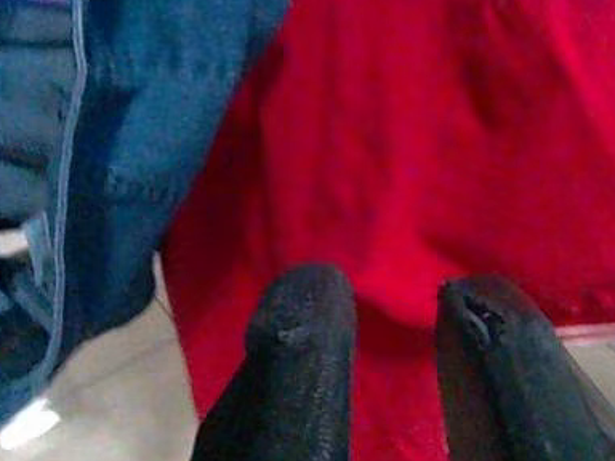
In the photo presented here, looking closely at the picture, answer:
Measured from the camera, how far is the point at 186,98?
0.862 feet

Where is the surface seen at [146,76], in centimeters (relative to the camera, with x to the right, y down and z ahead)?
(-6.2, -6.0, 25.6)

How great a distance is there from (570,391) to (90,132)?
22.2cm

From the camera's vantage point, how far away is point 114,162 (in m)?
0.262

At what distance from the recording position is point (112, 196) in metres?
0.269

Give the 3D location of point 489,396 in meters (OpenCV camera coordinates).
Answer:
(0.019, 0.017, 0.067)

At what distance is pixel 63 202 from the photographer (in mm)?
244

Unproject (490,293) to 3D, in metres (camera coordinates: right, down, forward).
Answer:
(0.023, 0.008, 0.080)

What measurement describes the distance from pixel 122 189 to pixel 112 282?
0.048 m

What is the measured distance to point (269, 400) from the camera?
0.215 ft

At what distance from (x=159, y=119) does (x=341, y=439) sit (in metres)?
0.217

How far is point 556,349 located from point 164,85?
0.218 metres

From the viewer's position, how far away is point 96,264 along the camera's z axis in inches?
11.11

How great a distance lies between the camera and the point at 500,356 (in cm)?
6.9

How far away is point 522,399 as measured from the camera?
0.063 meters

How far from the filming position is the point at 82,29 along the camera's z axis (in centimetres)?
22.6
